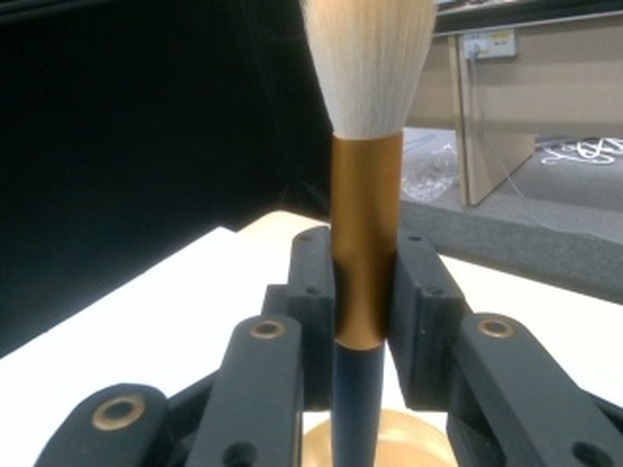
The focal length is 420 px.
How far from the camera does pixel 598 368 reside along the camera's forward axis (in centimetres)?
30.4

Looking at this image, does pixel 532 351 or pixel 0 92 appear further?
pixel 0 92

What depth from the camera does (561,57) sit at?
1282mm

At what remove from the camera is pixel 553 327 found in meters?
0.34

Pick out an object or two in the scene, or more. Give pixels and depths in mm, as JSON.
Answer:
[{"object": "brush", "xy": [366, 222], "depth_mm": 89}]

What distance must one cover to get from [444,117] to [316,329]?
172.8 cm

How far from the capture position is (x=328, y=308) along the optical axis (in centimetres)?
7.8

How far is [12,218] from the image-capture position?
0.95 metres

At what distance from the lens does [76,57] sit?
3.267 ft

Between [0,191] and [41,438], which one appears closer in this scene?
[41,438]

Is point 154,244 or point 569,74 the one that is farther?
point 569,74

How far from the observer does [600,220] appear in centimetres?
148.1

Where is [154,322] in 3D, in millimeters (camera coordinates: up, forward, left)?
(-94, 448, 165)

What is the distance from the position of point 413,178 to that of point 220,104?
1121 mm

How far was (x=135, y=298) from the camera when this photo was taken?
496mm

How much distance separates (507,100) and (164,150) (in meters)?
1.14

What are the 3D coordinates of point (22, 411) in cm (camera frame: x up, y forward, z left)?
(-16.0, 38.1, 26.0)

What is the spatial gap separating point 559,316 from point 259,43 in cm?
118.0
